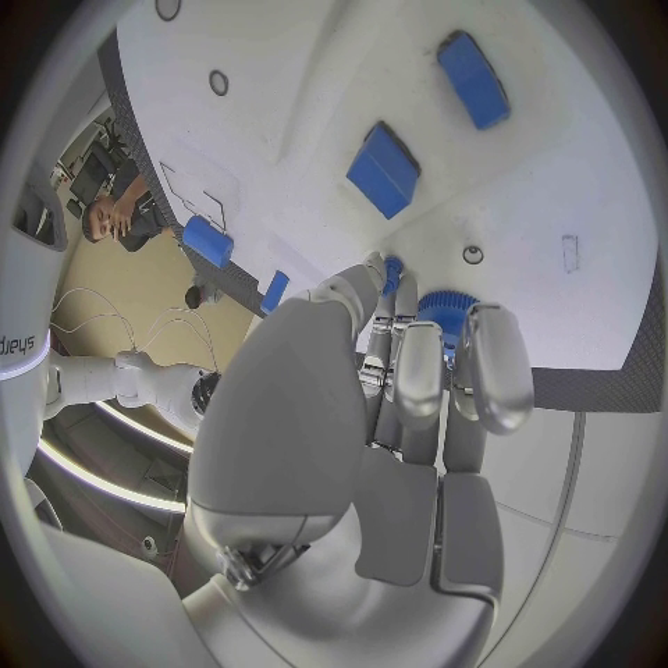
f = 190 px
[request] Report the depth value at the round blue toothed gear seen at <446, 308>.
[reply] around 11 centimeters
[request] How far into the scene is the spot at pixel <228, 178>, counting from the camera?
[reply] around 11 centimeters
[request] Pick the nearer of the spot at pixel <292, 263> and the spot at pixel <240, 283>.
[reply] the spot at pixel <292, 263>
[request] Distance from camera: which is greater, the spot at pixel <209, 251> or the spot at pixel <242, 274>?
[reply] the spot at pixel <242, 274>
[request] What depth does the camera see the spot at pixel <295, 141> at?
[reply] around 7 centimeters
[request] From the camera, how far is the spot at pixel <489, 245>?
[reply] around 7 centimeters
